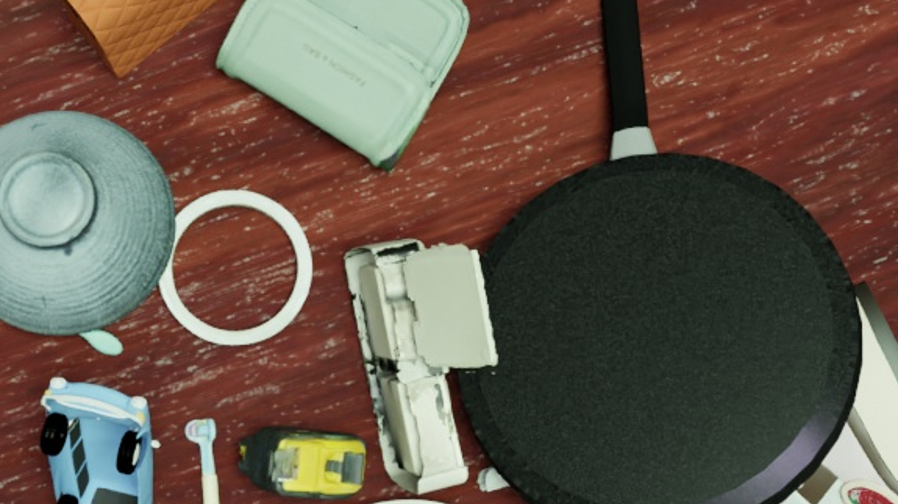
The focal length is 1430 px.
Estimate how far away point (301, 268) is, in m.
0.86
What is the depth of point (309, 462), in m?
0.83
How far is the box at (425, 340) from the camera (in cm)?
79.3
